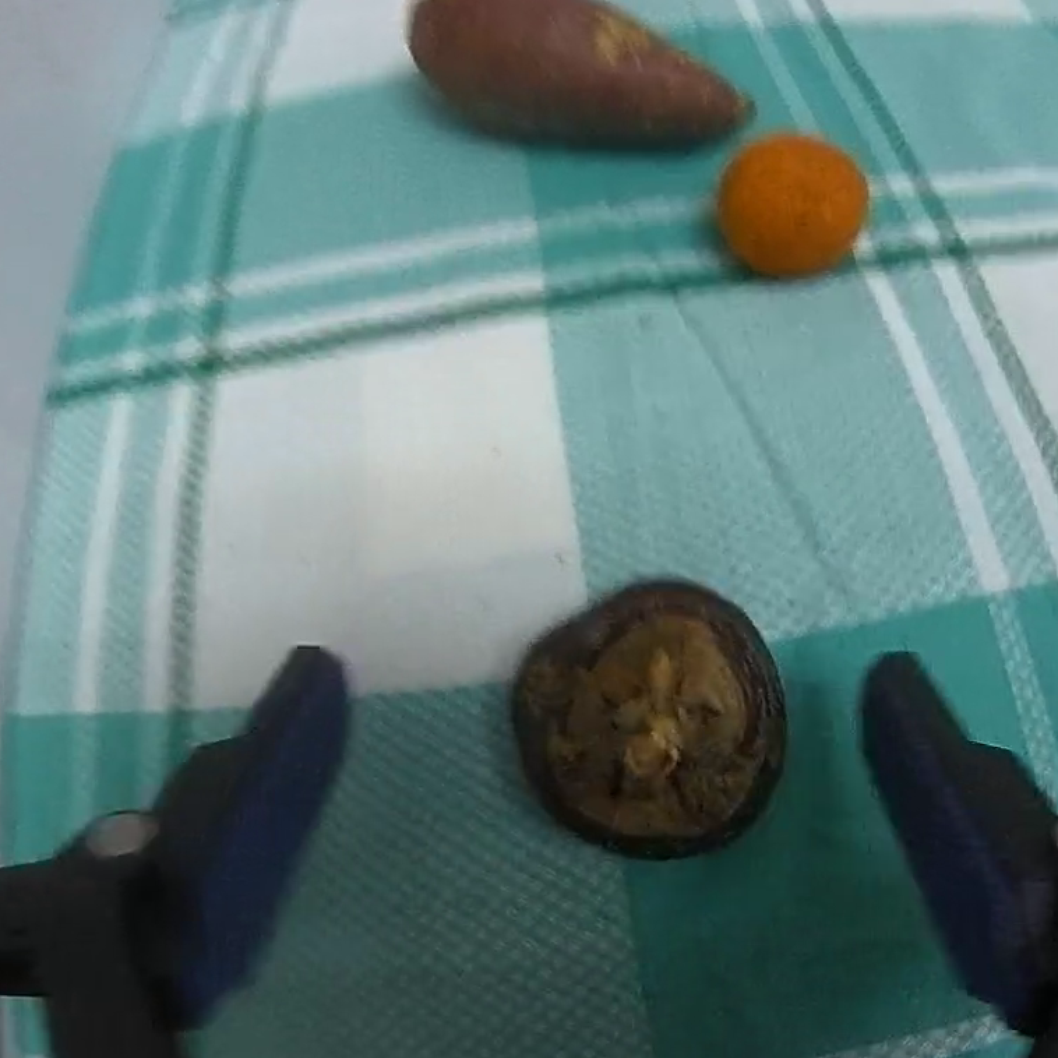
Q: Relative to the photo, should the long brown fruit seen at <570, 64> be pushed down or up so it arrives at the dark shrivelled round fruit seen at <649, 716>?
[A] down [B] up
A: [A] down
Q: Does the width of the dark shrivelled round fruit seen at <649, 716> fall short of 8 cm?
[A] Yes [B] No
A: [A] Yes
Q: Is the green checked cloth seen at <962, 71> to the right of the dark shrivelled round fruit seen at <649, 716> or to the left of it, in the image?
[A] left [B] right
A: [B] right
